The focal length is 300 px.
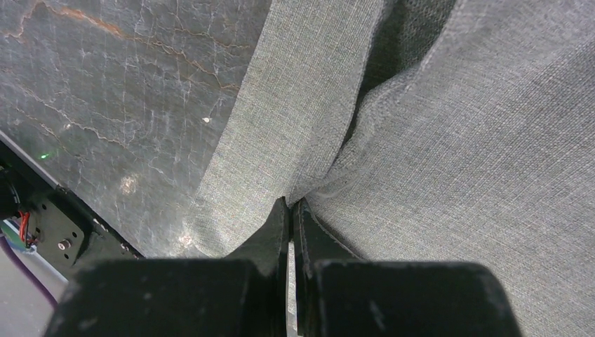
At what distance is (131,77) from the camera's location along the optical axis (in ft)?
0.686

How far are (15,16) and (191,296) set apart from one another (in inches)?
12.09

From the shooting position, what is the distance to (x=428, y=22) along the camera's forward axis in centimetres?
13.7

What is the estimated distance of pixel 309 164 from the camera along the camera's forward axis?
18.0 centimetres

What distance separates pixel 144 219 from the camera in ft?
0.850

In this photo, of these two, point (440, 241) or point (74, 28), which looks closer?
point (440, 241)

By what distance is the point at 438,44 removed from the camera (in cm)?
13.2

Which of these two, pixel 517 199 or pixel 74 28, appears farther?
pixel 74 28

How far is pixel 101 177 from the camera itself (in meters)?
0.260

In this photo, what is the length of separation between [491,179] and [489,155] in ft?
0.041

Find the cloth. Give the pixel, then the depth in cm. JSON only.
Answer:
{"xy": [457, 140], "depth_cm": 14.7}

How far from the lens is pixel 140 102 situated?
21.4 cm

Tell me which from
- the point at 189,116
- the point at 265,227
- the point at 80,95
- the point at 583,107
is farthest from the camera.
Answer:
the point at 80,95

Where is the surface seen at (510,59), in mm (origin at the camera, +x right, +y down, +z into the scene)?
(91, -47, 127)

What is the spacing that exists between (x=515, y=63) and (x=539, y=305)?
0.128m

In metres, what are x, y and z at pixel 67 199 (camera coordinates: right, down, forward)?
(-0.218, 0.029, 0.287)

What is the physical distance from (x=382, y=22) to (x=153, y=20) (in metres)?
0.139

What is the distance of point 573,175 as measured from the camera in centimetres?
13.5
